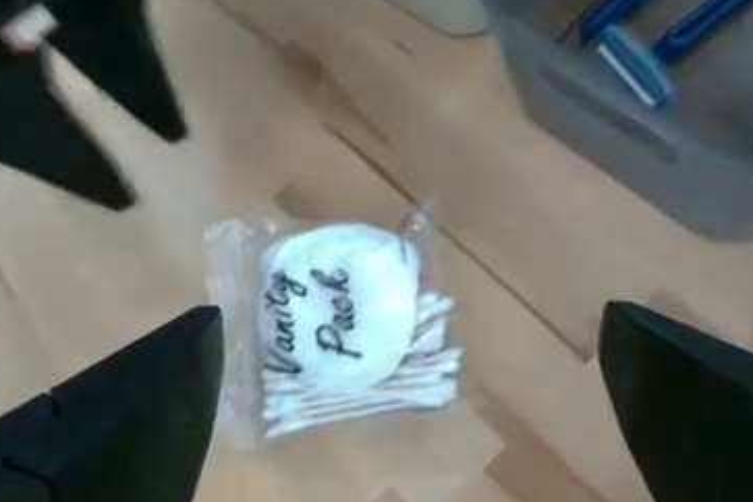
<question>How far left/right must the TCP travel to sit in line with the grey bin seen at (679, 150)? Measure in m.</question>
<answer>0.089 m to the right</answer>
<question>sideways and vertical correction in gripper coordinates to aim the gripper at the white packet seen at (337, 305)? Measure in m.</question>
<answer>0.022 m to the left, then 0.069 m down</answer>
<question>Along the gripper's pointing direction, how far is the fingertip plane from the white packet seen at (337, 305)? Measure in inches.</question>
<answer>5.8 in</answer>
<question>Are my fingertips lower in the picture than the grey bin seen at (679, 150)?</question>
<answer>yes</answer>
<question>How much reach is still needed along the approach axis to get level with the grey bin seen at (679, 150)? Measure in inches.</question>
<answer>4.5 in</answer>
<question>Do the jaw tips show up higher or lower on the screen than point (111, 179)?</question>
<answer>lower</answer>
